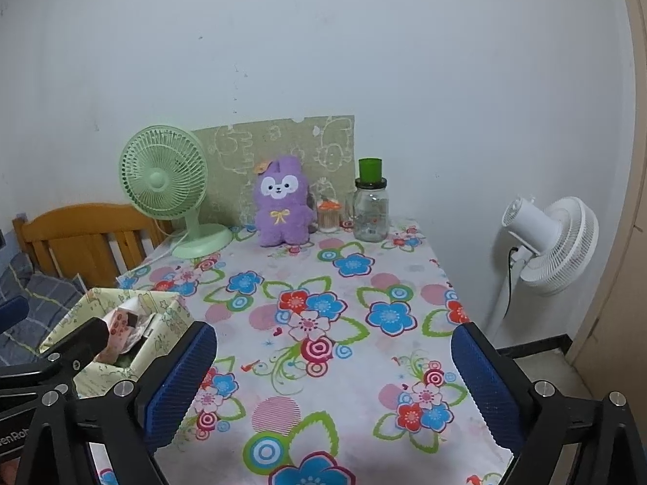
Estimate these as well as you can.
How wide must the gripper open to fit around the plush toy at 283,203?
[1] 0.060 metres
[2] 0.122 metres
2

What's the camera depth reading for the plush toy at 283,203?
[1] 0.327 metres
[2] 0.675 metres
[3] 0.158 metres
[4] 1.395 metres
2

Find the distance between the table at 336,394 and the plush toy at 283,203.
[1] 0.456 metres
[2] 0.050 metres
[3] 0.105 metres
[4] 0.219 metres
1

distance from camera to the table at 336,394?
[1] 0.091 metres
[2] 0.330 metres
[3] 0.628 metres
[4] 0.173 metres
2

